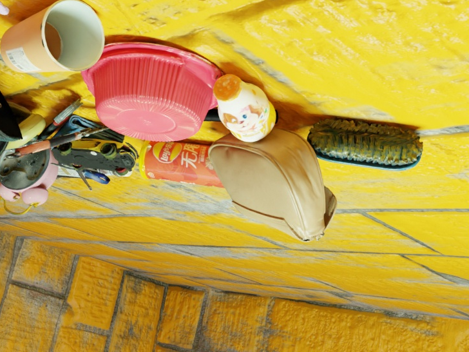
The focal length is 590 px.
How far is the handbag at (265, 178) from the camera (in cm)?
81.8
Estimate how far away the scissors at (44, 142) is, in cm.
102.7
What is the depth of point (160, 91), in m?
0.73
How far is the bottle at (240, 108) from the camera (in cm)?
72.8
